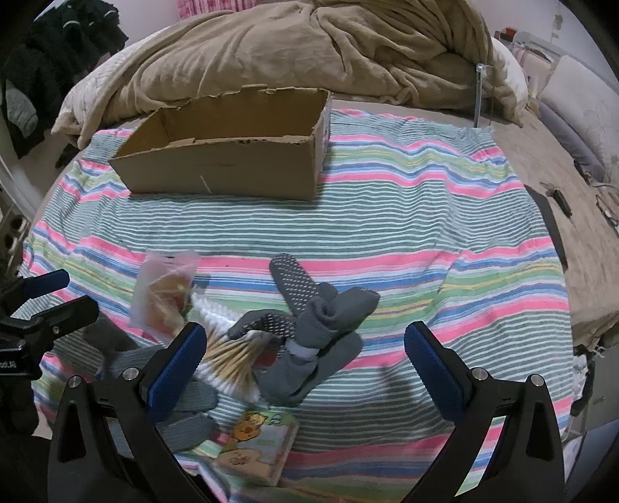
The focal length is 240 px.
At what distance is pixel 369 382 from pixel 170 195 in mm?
320

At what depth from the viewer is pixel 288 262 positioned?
0.210 m

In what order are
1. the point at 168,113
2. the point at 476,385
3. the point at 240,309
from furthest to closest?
the point at 168,113, the point at 240,309, the point at 476,385

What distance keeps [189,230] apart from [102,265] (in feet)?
0.464

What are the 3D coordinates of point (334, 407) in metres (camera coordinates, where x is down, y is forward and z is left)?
(0.114, 0.151, -0.020)

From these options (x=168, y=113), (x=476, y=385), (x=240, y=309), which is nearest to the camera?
(x=476, y=385)

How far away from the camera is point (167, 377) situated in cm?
7.0

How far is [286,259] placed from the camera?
0.697 feet

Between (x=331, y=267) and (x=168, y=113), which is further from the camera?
(x=168, y=113)

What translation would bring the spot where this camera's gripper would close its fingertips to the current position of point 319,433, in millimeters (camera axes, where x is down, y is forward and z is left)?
(95, 10, -7)

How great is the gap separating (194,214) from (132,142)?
0.670 ft

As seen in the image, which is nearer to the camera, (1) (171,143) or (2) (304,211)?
(2) (304,211)

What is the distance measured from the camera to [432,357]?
8.4 centimetres

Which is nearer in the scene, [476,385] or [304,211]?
[476,385]

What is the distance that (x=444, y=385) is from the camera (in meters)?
0.072

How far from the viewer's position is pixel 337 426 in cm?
14.2

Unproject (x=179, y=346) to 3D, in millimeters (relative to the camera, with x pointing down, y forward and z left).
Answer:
(39, 85, 54)

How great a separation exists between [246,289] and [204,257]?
60 millimetres

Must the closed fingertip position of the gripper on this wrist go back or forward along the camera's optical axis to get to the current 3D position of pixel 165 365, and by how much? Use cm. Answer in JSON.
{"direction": "back", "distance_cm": 5.7}

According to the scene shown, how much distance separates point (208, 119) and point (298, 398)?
0.402 meters

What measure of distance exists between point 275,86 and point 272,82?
0.013 m

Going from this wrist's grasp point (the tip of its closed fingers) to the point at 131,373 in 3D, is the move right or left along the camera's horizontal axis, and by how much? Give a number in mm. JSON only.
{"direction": "left", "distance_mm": 68}

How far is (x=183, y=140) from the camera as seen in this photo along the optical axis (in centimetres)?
34.7

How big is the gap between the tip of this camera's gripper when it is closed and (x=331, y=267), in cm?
9.0

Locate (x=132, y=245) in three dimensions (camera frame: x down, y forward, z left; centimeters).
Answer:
(-1.2, 24.2, 22.0)

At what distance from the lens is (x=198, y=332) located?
0.323ft

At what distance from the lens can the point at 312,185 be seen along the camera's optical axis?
23.6 centimetres
